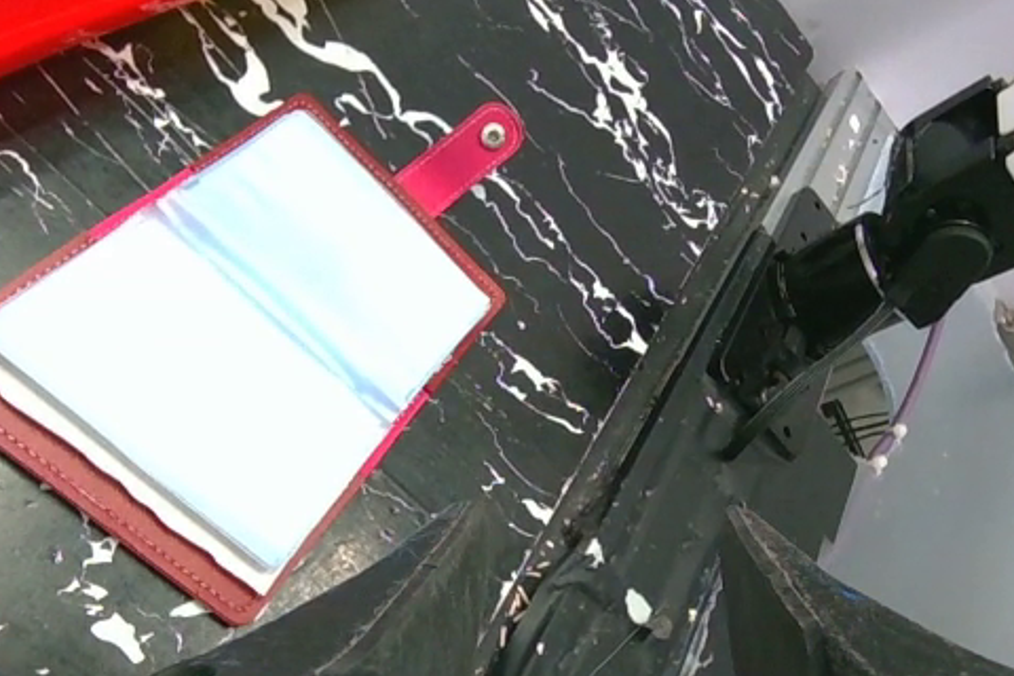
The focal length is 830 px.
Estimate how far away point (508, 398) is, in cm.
31.9
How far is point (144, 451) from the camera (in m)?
0.217
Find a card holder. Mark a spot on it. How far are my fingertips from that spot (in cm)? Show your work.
Where the fingertips would meet: at (601, 526), depth ≈ 14.9 cm
Card holder: at (465, 155), depth ≈ 32.2 cm
Forward = object depth - fingertip depth = 32.2 - 14.9 = 17.3 cm
Right of the fingertips ≈ -5.5 cm
Down from the fingertips ≈ -12.3 cm
Distance = √(forward² + right² + down²) = √(17.3² + (-5.5)² + (-12.3)²) = 21.9 cm
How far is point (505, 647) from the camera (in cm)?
28.7
